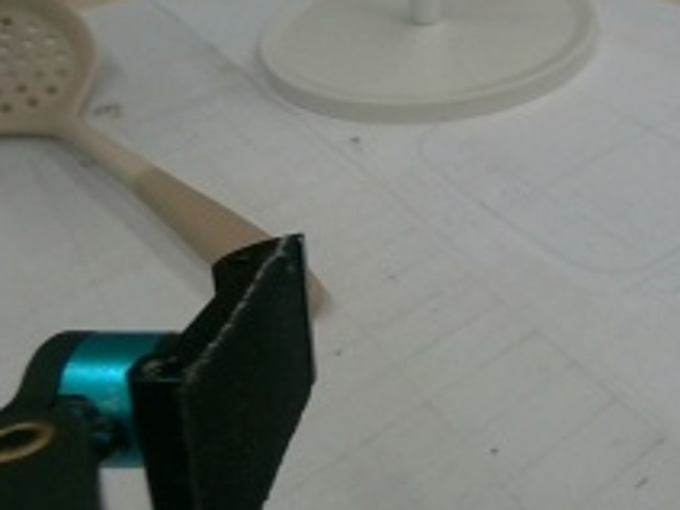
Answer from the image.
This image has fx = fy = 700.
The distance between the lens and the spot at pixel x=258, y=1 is 52.6 cm.
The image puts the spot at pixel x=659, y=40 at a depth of 39.1 cm.
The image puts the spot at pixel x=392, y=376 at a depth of 23.9 cm.
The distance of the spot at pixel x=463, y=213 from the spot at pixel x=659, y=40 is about 19.8 cm.
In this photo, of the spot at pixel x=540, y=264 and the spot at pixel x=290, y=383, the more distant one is the spot at pixel x=540, y=264.
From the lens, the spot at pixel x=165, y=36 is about 49.8 cm away.
